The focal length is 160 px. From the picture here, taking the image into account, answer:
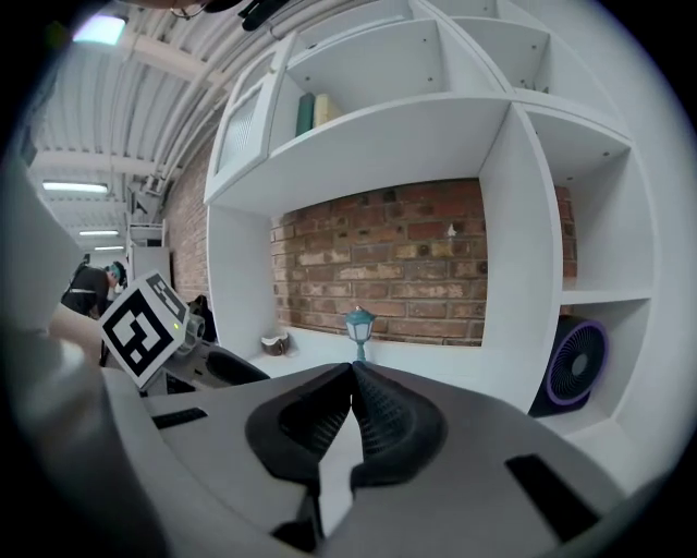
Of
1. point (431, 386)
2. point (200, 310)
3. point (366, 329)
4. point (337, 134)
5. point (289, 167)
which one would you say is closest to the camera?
point (431, 386)

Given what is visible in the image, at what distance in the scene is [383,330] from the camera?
54.4 cm

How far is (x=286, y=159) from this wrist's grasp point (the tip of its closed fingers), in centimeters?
36.1

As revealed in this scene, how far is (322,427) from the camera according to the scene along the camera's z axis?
75 mm

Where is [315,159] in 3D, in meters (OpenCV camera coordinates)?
(-0.074, -0.244, 0.287)

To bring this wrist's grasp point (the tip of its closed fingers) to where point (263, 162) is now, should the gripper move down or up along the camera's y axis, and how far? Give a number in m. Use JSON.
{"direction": "up", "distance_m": 0.292}

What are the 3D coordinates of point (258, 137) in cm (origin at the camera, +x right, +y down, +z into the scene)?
(-19.2, -29.4, 25.0)

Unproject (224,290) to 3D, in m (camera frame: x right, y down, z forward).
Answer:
(-0.409, 0.034, 0.455)

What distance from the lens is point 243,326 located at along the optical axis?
510mm

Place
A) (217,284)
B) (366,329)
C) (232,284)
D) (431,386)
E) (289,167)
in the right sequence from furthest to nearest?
(232,284), (217,284), (366,329), (289,167), (431,386)

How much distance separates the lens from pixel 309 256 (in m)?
0.639

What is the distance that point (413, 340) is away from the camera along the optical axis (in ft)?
1.653

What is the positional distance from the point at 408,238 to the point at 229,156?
22.94 inches

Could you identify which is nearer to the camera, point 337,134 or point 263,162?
point 337,134

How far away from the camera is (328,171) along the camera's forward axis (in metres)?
0.337

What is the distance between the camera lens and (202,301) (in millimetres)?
723

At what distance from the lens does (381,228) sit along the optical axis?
0.516 meters

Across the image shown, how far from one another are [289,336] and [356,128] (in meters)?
0.656

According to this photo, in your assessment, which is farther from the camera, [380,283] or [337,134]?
[380,283]

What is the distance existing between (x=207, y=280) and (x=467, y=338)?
5.400 feet

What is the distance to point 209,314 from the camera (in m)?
0.734

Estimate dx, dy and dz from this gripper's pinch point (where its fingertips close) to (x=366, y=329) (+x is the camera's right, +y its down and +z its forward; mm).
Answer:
(44, 71, 292)

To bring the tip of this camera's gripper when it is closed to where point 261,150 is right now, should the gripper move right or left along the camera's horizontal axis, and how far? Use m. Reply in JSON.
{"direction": "left", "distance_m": 0.170}

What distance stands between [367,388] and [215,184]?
567mm

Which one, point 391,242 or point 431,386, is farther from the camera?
point 391,242

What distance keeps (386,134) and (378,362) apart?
547 millimetres

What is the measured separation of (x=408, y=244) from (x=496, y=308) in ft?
0.977
